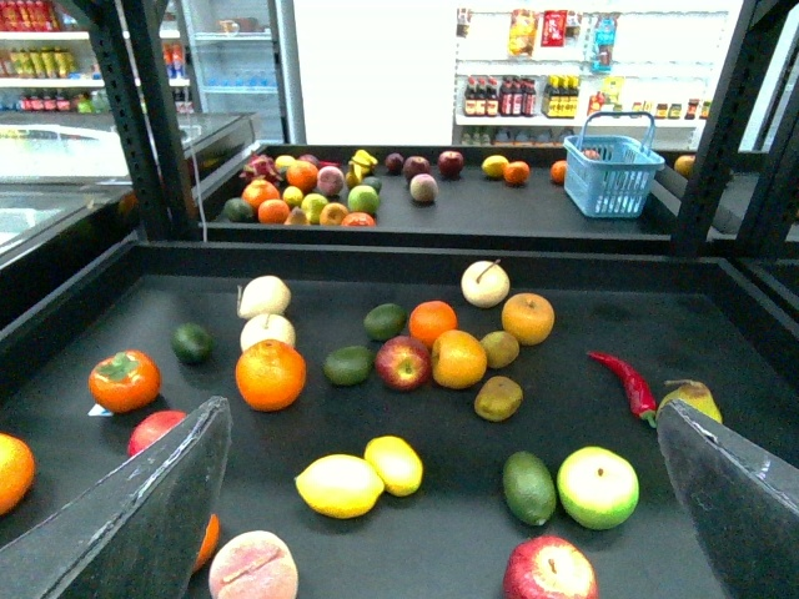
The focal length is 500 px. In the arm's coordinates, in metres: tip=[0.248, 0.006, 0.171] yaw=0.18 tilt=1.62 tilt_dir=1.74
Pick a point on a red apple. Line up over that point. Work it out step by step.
Red apple: at (548, 570)
Where the gripper would land: below the image
Offset right in the image ≈ 0.114 m
Offset up in the image ≈ 0.203 m
Image right, in the arm's axes = (cos(yaw), sin(yaw)) = (cos(0.18), sin(0.18)) = (0.984, 0.179)
Image up, in the arm's axes = (-sin(yaw), cos(yaw)) = (-0.179, 0.984)
Move = offset right * image right + offset up * image up = 0.114 * (0.984, 0.179) + 0.203 * (-0.179, 0.984) = (0.076, 0.220) m
New position = tip + move = (0.248, 0.006) + (0.076, 0.220) = (0.324, 0.226) m
Distance to move = sqrt(0.076^2 + 0.220^2) = 0.233 m
Already lined up (within 0.02 m)? 0.233 >= 0.02, so no
